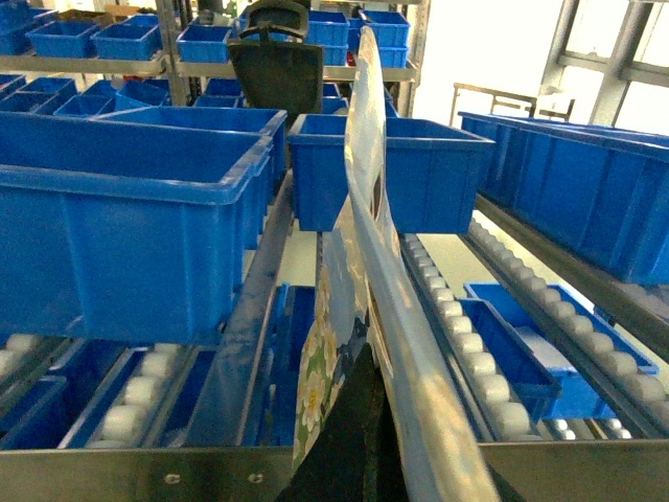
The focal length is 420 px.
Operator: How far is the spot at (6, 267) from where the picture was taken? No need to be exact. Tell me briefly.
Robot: Estimated at 38 cm.
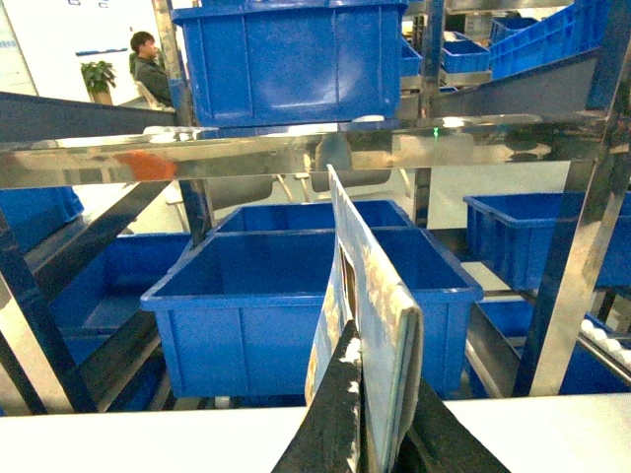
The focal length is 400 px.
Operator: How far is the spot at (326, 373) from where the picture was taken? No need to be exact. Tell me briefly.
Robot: Estimated at 8 cm.
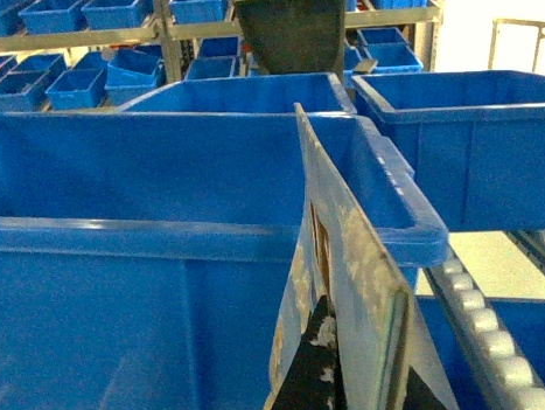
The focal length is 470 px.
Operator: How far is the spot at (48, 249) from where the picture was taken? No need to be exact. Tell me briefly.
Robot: Estimated at 24 cm.
